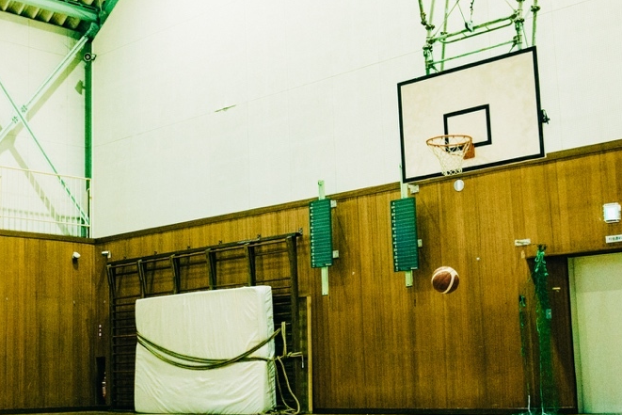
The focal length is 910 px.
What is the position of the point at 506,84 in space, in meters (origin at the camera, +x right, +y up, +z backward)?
(2.12, 1.34, -10.32)

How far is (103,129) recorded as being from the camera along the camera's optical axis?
17.0m

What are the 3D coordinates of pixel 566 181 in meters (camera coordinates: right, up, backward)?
(3.03, 0.31, -11.32)

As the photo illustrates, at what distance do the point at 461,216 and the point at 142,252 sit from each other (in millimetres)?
6205

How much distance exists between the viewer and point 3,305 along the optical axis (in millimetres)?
15015

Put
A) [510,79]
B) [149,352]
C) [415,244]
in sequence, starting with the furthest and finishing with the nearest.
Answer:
[149,352]
[415,244]
[510,79]

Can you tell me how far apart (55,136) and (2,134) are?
1.16 metres

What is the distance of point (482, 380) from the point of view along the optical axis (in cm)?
1167

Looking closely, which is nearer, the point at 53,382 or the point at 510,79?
the point at 510,79

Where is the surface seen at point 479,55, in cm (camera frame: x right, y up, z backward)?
(214, 196, -1212)

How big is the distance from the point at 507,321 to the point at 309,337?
3.09 m

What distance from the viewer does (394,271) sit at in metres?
12.6

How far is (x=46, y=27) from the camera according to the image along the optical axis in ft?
55.9

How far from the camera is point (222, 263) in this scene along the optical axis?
48.2 feet

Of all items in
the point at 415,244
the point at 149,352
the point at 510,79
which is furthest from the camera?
the point at 149,352

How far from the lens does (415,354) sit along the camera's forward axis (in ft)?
40.5

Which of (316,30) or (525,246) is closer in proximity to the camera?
(525,246)

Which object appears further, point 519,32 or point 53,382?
point 53,382

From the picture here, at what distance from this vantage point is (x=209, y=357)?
45.7 ft

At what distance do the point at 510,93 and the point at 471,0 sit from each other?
247cm

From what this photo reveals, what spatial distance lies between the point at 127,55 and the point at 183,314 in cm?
524

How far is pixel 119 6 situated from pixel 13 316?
242 inches

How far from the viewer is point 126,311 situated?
16139mm
